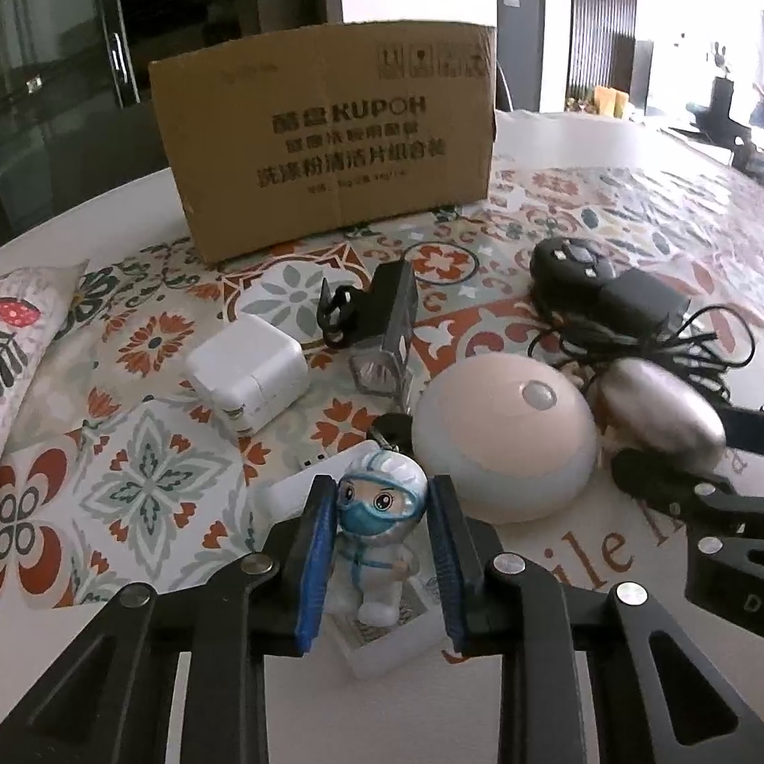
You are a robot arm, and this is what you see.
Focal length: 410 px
Q: If the photo is cropped starting at the upper edge, would the white charger cube at <250, 368> be removed before the masked figurine at <384, 486>? Format: JSON
A: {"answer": "yes"}
Q: Advising a photographer using on-camera flash on two matching objects: which risks being underexposed, the white charger cube at <250, 368> or the masked figurine at <384, 486>? Format: JSON
A: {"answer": "the white charger cube"}
Q: Which direction, as seen by the camera, would carry the masked figurine at <384, 486> away from the white charger cube at <250, 368> rather than toward it: left or right? Format: JSON
A: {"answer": "right"}
Q: If I stand where the camera is, which way do I move my hand to go from the masked figurine at <384, 486> to the white charger cube at <250, 368>, right or left? Format: JSON
A: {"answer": "left"}
